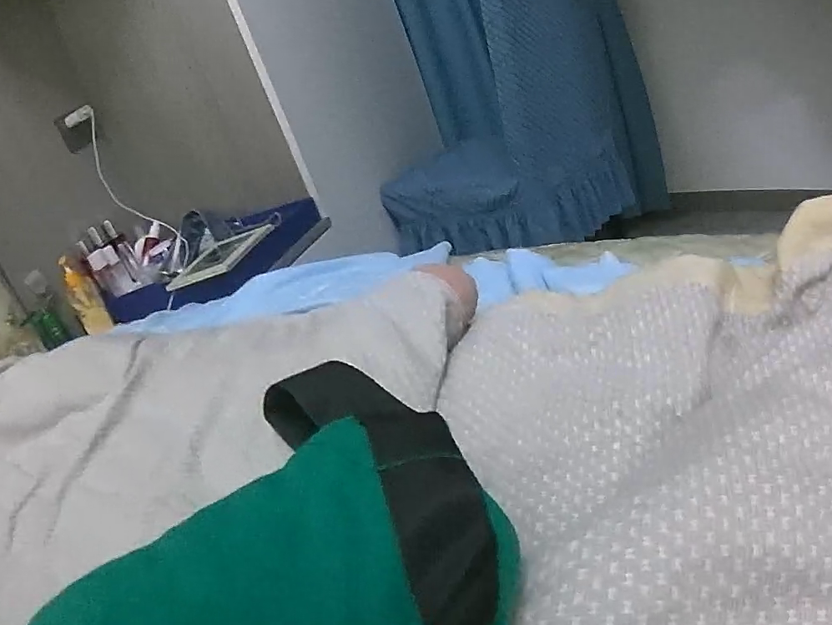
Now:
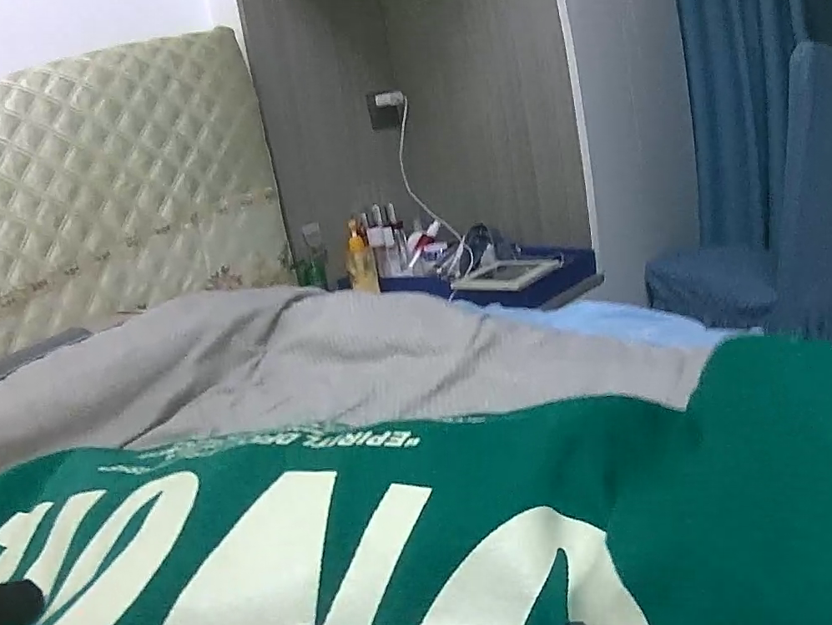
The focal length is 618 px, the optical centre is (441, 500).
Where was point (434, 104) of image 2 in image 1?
[123, 105]
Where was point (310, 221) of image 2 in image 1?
[30, 270]
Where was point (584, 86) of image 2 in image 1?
[261, 37]
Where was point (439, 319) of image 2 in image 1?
[99, 361]
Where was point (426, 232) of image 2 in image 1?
[149, 235]
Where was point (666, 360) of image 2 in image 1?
[301, 331]
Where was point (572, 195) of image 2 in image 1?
[276, 150]
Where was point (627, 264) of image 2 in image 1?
[356, 198]
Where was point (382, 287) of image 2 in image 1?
[110, 311]
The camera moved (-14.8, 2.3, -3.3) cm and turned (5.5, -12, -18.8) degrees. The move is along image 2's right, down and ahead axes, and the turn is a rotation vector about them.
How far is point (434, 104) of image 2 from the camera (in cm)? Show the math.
In image 1: (123, 105)
Lens distortion: too large to triangulate
Depth by eye ≈ 119.6 cm
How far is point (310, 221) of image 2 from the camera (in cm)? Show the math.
In image 1: (30, 270)
Lens distortion: too large to triangulate
Depth by eye ≈ 117.2 cm
